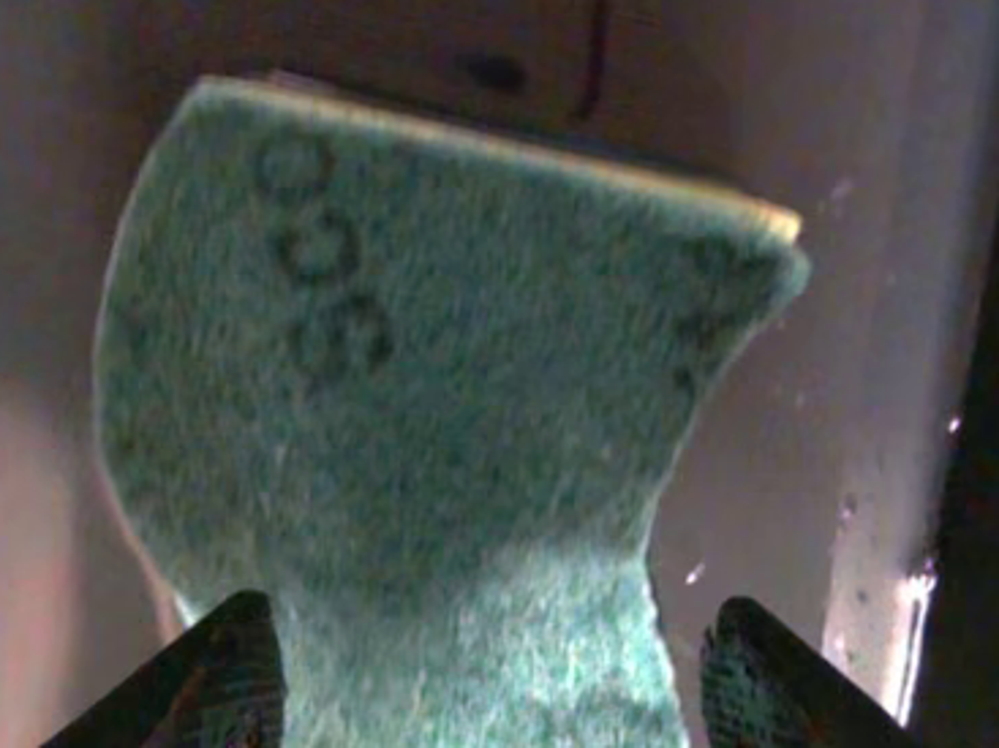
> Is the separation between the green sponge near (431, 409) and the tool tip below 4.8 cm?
Yes.
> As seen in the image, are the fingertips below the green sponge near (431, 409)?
Yes.
